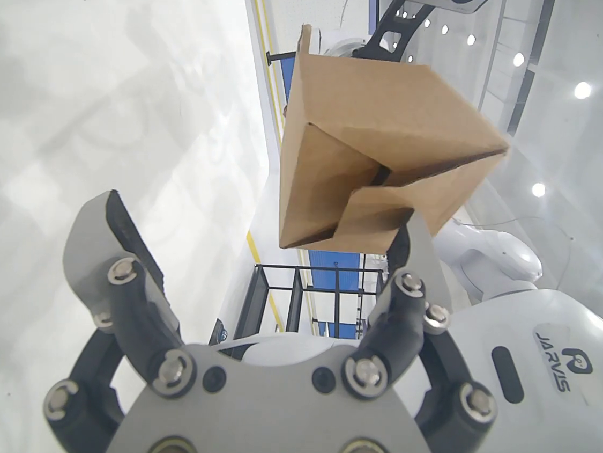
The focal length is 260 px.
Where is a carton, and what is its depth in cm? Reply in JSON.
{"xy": [373, 152], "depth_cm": 9.8}
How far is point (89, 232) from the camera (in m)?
0.078
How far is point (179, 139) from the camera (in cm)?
30.1
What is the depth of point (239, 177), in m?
0.498
